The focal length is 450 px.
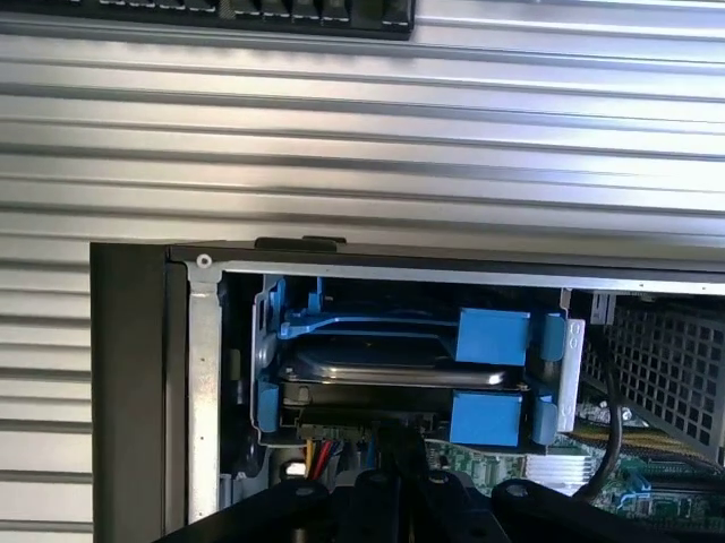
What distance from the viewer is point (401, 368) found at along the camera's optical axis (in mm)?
176

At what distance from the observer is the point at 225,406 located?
0.159m

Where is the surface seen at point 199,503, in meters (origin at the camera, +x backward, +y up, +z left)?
(-0.158, -0.081, 0.058)

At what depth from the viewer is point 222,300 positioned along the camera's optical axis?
0.153m

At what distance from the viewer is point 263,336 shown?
179mm

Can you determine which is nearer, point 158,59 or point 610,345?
point 610,345

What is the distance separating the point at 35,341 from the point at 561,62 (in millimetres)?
431

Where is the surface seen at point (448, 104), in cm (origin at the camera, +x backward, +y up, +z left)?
(-31.4, 12.2, -6.1)

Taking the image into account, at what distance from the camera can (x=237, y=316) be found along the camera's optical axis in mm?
163

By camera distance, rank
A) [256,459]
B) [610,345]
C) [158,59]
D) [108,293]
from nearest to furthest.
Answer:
[108,293]
[256,459]
[610,345]
[158,59]

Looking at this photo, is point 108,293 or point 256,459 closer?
point 108,293

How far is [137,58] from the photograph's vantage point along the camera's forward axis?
307 millimetres

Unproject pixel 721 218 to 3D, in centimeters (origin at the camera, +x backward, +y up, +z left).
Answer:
(-32.5, 4.3, -26.5)

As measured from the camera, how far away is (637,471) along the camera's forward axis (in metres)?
0.315

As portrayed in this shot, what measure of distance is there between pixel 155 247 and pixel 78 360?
24.0 cm

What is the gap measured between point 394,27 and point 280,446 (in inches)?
10.33

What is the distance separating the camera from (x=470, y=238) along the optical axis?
0.324 meters

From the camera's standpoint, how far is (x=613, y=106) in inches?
12.45

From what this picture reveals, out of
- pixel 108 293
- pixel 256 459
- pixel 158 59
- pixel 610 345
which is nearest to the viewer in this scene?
pixel 108 293

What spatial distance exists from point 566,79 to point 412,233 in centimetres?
15.4

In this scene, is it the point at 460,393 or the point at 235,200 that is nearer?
the point at 460,393

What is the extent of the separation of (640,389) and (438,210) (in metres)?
0.169
